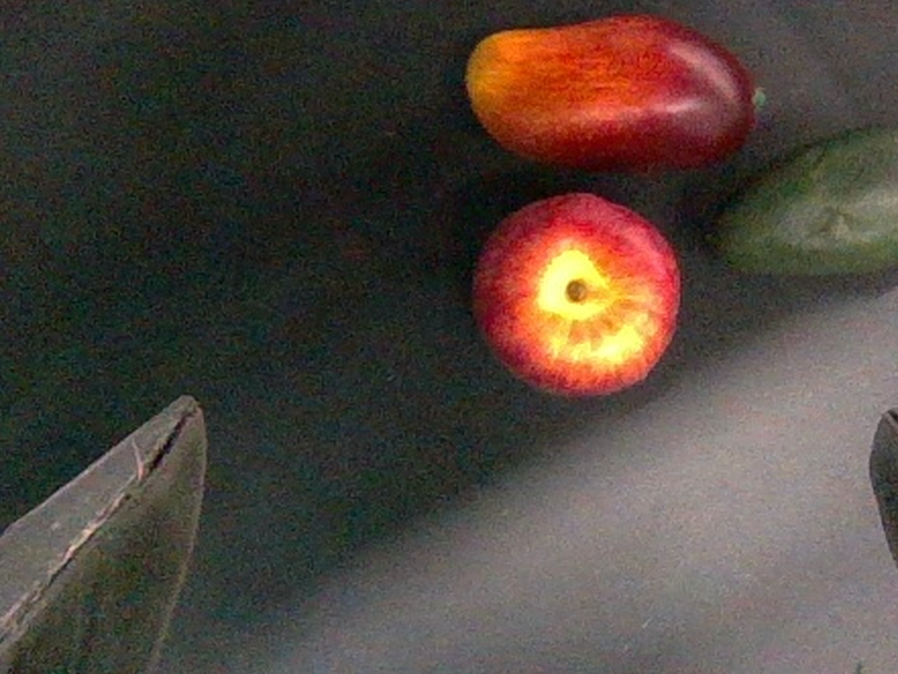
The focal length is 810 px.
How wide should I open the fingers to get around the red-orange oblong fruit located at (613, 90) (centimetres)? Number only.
6.9
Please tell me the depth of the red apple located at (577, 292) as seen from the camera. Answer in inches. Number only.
11.3
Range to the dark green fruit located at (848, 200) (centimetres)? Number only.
30.0
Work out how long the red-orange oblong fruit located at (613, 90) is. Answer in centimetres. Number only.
12.4
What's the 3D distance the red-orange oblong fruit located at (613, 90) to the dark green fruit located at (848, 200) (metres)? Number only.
0.100
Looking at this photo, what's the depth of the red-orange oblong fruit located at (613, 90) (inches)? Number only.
13.1
